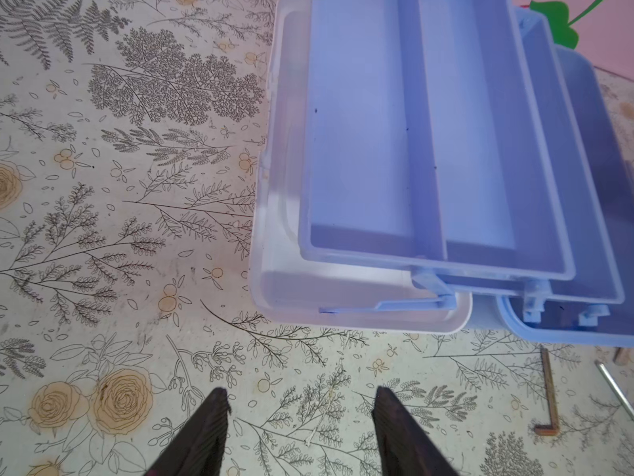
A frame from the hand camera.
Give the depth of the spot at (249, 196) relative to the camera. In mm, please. 240 mm
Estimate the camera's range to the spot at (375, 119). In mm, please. 149 mm
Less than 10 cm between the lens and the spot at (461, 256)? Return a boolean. false
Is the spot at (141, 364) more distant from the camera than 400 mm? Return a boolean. false
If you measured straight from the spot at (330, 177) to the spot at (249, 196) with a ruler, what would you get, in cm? 12.7 cm
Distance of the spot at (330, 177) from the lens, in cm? 13.3 cm
